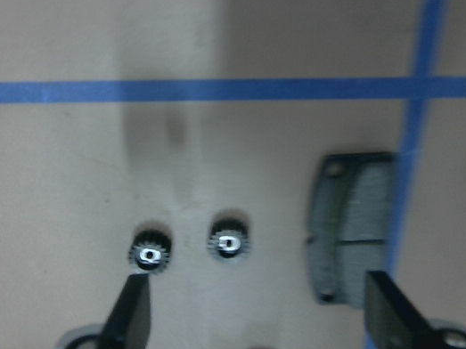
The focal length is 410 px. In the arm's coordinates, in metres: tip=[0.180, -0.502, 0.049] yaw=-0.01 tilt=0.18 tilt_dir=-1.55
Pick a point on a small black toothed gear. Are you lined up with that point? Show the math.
Small black toothed gear: pixel (151, 250)
Where the gripper would land: (246, 214)
Error right in the image ≈ -0.051 m
Error up in the image ≈ -0.018 m
Image right, in the arm's axes = (cos(yaw), sin(yaw)) = (cos(-0.01), sin(-0.01)) = (1.000, -0.010)
Image up, in the arm's axes = (-sin(yaw), cos(yaw)) = (0.010, 1.000)
Move = error right × image right + error up × image up = -0.051 × (1.000, -0.010) + (-0.018) × (0.010, 1.000) = (-0.051, -0.017) m
Target = tip + move = (0.180, -0.502) + (-0.051, -0.017) = (0.129, -0.519) m
Distance to move = √((-0.051)² + (-0.017)²) = 0.054 m
Lined up (within 0.02 m)? 0.054 ≥ 0.02, so no
